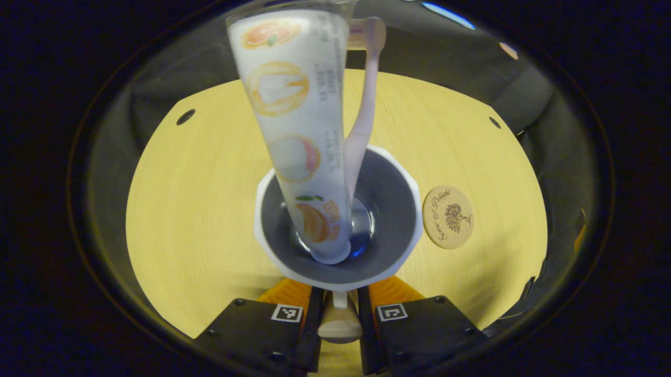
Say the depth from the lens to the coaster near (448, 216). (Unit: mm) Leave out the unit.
184
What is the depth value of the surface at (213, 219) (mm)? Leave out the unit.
158
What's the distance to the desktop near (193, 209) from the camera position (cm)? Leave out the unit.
15.8
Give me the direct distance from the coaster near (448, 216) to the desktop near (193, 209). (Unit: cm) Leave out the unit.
33.4
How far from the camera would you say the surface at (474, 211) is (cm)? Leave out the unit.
19.1
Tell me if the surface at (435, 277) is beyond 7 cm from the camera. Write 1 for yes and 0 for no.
1
